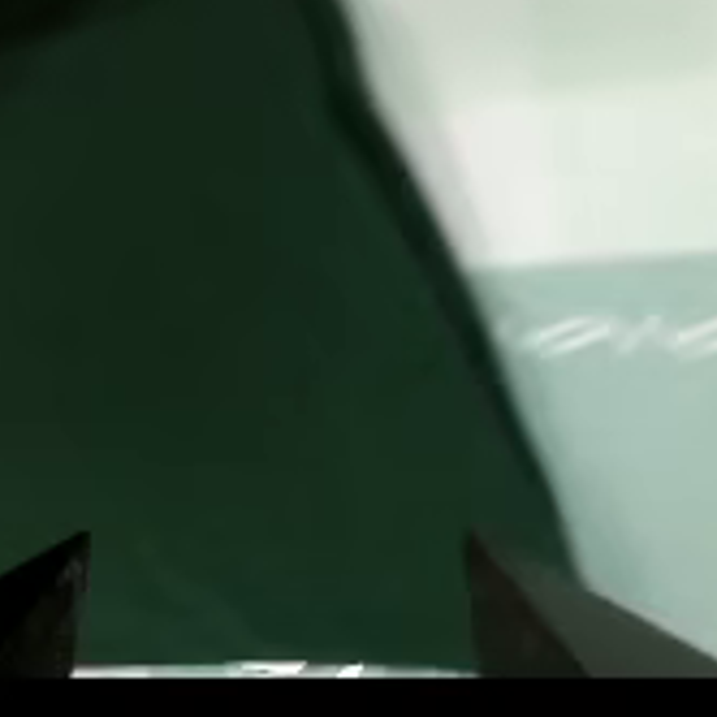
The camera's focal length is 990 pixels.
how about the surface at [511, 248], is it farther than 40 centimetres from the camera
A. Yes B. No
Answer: B. No
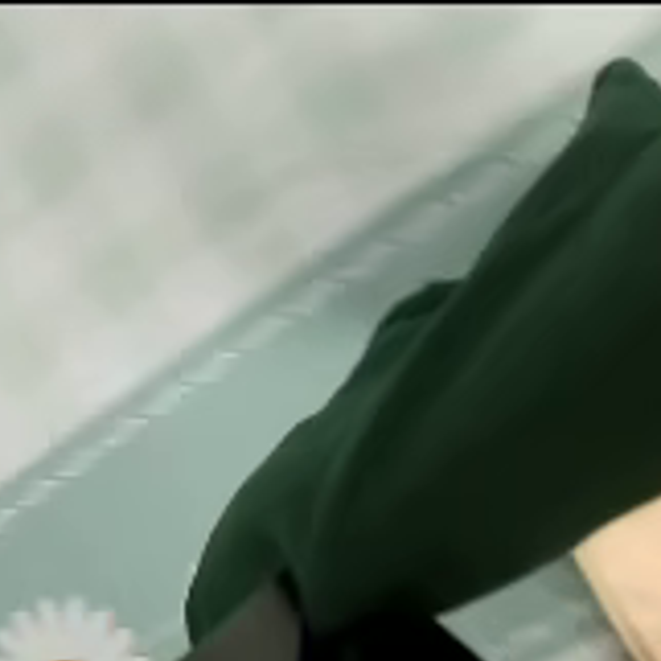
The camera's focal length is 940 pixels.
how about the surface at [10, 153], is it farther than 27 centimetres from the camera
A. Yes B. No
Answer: A. Yes
